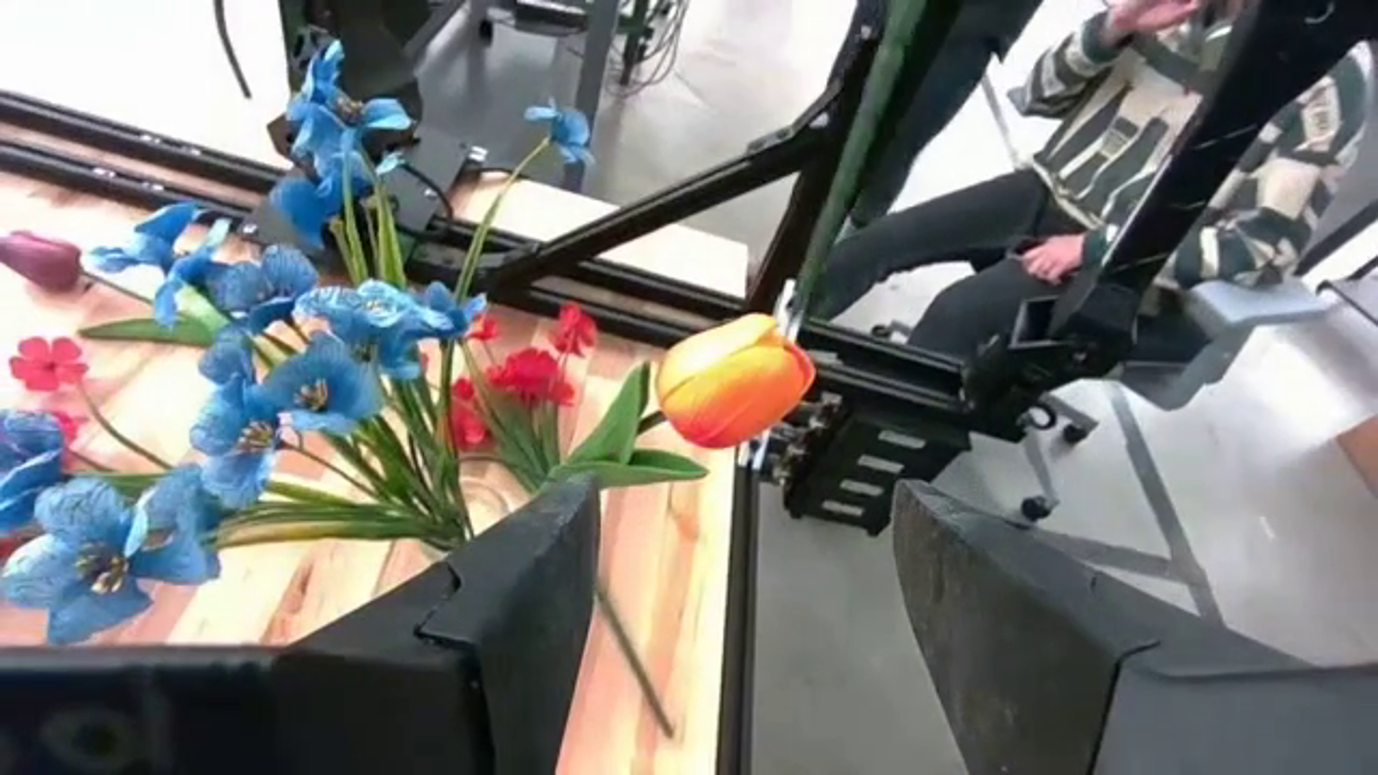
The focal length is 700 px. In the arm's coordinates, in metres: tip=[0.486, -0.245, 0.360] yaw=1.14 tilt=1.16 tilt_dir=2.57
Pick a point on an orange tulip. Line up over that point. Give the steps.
Orange tulip: pixel (733, 382)
Going straight down, the gripper lands: below the picture
Offset right in the picture ≈ 0.015 m
Offset up in the picture ≈ 0.076 m
Picture right, in the arm's axes = (cos(yaw), sin(yaw)) = (cos(1.14), sin(1.14)) = (0.418, 0.909)
Picture up, in the arm's axes = (-sin(yaw), cos(yaw)) = (-0.909, 0.418)
Move = offset right × picture right + offset up × picture up = 0.015 × (0.418, 0.909) + 0.076 × (-0.909, 0.418) = (-0.063, 0.045) m
Goal = tip + move = (0.486, -0.245) + (-0.063, 0.045) = (0.423, -0.200) m
Distance to move = √((-0.063)² + 0.045²) = 0.077 m
Already lined up (within 0.02 m)? 0.077 ≥ 0.02, so no
